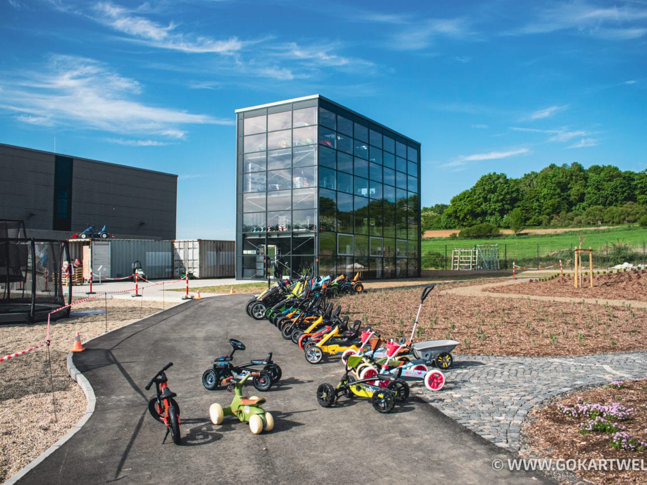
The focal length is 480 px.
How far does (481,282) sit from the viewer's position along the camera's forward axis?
28.3 m

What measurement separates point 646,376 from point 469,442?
157 inches

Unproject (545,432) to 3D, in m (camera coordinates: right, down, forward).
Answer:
(2.49, 2.14, 5.26)

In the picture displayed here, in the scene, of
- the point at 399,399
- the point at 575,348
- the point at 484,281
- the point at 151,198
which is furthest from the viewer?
the point at 151,198

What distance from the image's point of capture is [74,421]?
20.3ft

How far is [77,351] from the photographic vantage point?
1007 cm

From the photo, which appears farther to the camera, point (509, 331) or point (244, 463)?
point (509, 331)

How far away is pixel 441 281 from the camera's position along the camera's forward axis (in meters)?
30.2

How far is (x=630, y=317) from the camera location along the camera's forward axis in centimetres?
1301

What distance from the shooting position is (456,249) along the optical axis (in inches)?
2160

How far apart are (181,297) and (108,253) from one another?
50.4 feet

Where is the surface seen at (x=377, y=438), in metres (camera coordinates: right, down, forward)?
(0.61, 2.19, 5.33)

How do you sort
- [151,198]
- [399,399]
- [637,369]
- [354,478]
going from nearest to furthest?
1. [354,478]
2. [399,399]
3. [637,369]
4. [151,198]

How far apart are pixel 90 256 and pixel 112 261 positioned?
4.83 feet

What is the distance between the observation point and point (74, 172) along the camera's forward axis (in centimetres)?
4580

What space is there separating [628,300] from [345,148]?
20.0 meters

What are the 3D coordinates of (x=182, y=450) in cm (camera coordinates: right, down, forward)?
(-150, 221, 512)

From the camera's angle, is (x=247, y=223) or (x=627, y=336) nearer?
(x=627, y=336)

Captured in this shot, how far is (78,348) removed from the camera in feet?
33.1

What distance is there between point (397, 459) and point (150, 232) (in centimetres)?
5125

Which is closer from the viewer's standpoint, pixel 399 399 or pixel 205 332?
pixel 399 399

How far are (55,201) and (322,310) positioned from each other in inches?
1627

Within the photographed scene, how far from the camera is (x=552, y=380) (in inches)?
289
